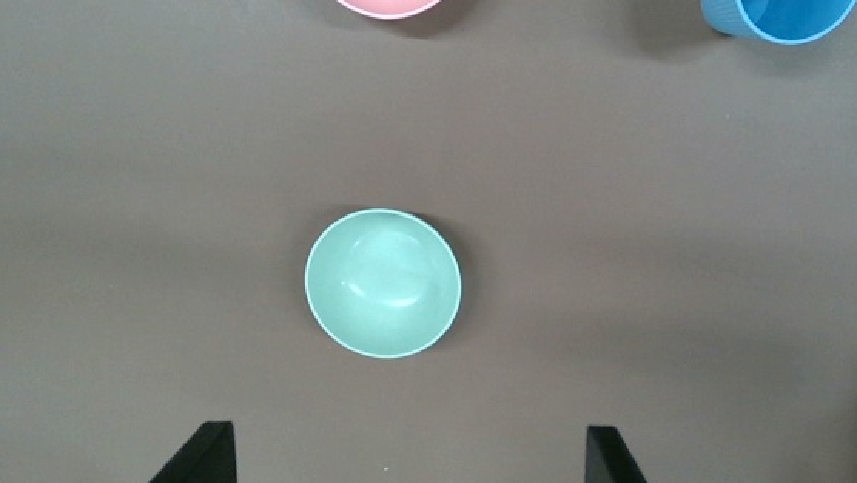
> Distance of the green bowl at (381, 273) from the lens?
The green bowl at (381, 273) sits about 56.8 centimeters away.
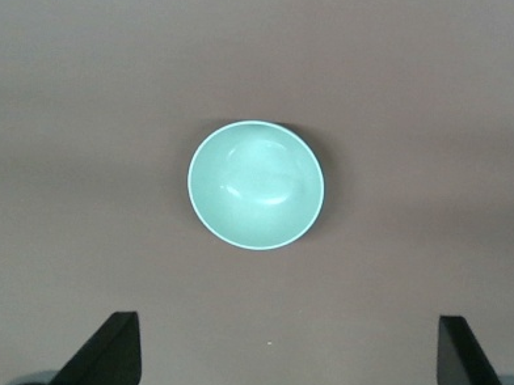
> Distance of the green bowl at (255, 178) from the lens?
The green bowl at (255, 178) sits about 55.8 centimeters away.
